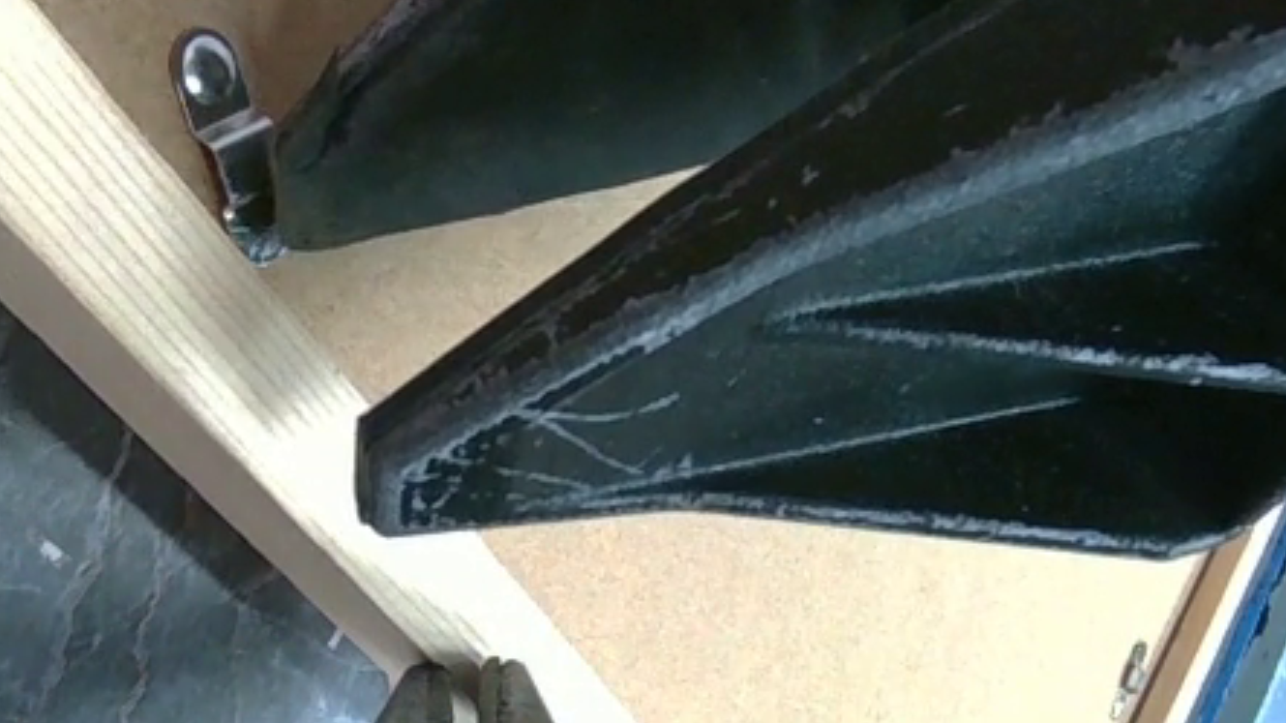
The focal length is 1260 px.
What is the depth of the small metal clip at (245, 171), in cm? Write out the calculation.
True span ≈ 2.2 cm
Endpoints: (197, 31), (275, 255)
Span in pixels = √((275 - 197)² + (255 - 31)²) = 237 px
Distance from the camera = focal length × true span / span in pixels = 1260 × 2.2 / 237 = 11.7 cm
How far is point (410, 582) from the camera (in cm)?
13.8
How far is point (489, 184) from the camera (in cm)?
12.6
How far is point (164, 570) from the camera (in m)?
0.14
